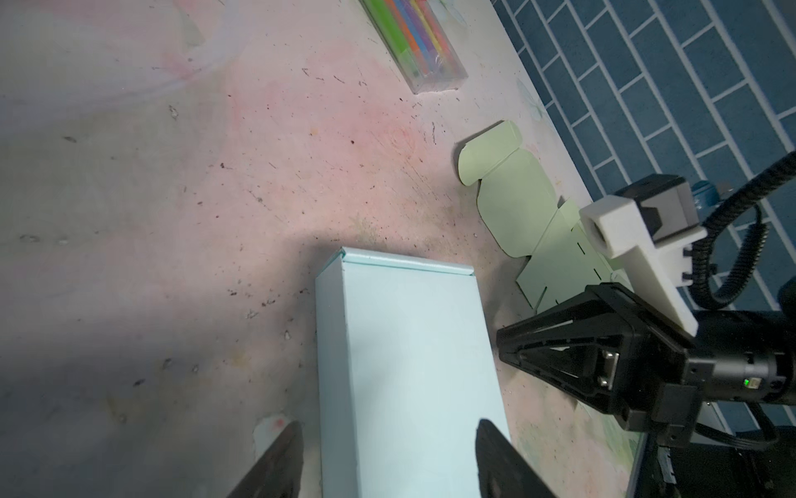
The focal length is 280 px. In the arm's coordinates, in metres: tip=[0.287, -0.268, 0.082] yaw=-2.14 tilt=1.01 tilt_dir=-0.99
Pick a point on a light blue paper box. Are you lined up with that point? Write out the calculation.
Light blue paper box: pixel (407, 377)
Where the gripper would land if it went straight down: (340, 428)
Error right in the image ~ 0.034 m
Error up in the image ~ 0.019 m
Image right, in the arm's axes = (cos(yaw), sin(yaw)) = (cos(-2.14), sin(-2.14)) = (-0.539, -0.842)
Image up, in the arm's axes = (-sin(yaw), cos(yaw)) = (0.842, -0.539)
Move = error right * image right + error up * image up = 0.034 * (-0.539, -0.842) + 0.019 * (0.842, -0.539) = (-0.002, -0.039) m
Target = tip + move = (0.287, -0.268) + (-0.002, -0.039) = (0.285, -0.307) m
Length of the move = sqrt((-0.002)**2 + (-0.039)**2) = 0.039 m
Lined up (within 0.02 m)? 0.039 >= 0.02, so no
